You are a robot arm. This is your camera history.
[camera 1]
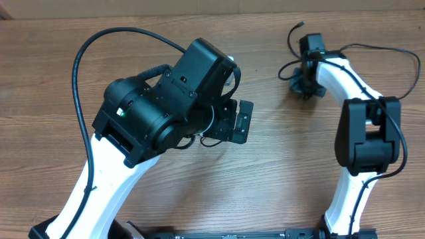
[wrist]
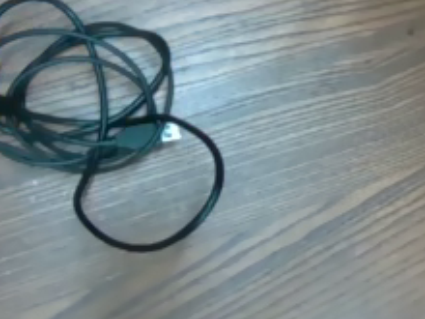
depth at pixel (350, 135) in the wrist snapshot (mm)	471
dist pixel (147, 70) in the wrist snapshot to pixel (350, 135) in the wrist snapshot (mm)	154
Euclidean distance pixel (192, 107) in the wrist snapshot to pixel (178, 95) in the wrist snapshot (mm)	12
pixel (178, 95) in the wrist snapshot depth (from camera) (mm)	463
